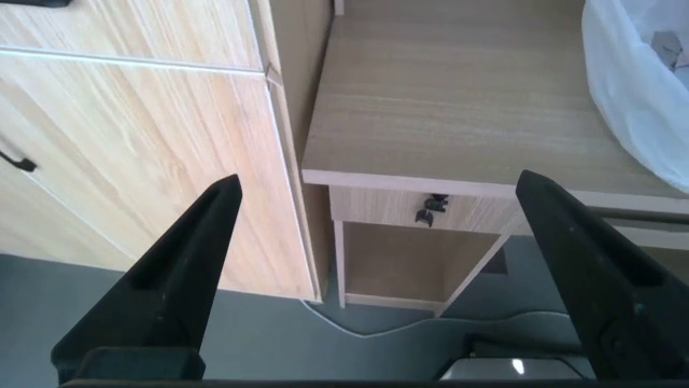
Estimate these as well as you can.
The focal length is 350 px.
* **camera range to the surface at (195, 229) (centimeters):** 10.3
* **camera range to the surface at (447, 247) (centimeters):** 96.0
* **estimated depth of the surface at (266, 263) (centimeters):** 78.1
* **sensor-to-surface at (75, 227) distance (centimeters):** 76.3
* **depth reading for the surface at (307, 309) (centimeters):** 106.5
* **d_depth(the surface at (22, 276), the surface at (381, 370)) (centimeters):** 14.8
